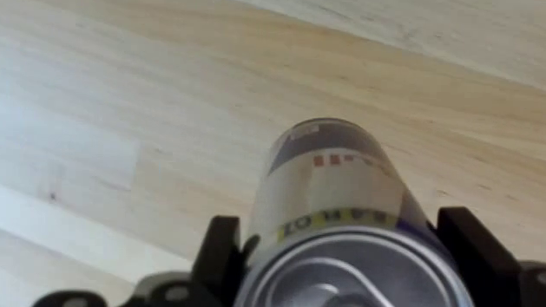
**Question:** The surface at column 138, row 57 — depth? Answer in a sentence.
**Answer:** Seen from the camera, the surface at column 138, row 57 lies at a depth of 376 mm.

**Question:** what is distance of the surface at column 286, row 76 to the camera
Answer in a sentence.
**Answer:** The surface at column 286, row 76 appears at a camera distance of 356 mm.

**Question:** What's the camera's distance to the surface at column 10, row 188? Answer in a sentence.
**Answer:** From the viewpoint of this photo, the surface at column 10, row 188 is 431 mm away.

